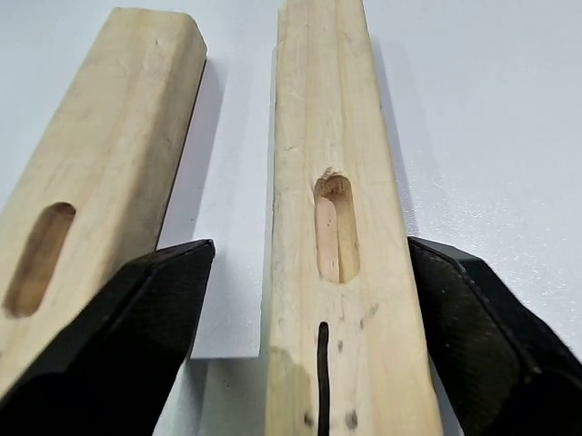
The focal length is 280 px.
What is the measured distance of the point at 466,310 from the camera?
0.062 m

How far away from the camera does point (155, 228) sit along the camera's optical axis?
0.341 ft

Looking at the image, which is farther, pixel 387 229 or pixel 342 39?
pixel 342 39

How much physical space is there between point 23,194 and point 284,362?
97mm

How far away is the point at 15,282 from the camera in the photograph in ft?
0.250

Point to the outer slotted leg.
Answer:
(333, 208)

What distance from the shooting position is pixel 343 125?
0.095 m

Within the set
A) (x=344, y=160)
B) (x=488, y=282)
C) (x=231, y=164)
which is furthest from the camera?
(x=231, y=164)

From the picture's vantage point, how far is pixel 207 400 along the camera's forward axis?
3.32 inches

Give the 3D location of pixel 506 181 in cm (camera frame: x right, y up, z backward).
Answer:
(8.2, 2.0, -11.1)

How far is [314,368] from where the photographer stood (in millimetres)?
65

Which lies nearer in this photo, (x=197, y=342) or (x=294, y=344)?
(x=294, y=344)

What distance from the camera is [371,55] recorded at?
0.357ft

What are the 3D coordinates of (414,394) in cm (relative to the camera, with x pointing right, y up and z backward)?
(2.5, -3.6, -6.1)

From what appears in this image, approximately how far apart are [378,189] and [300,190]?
2.4 cm

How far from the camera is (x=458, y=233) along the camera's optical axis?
0.104 m

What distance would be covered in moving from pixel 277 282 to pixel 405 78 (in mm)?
122
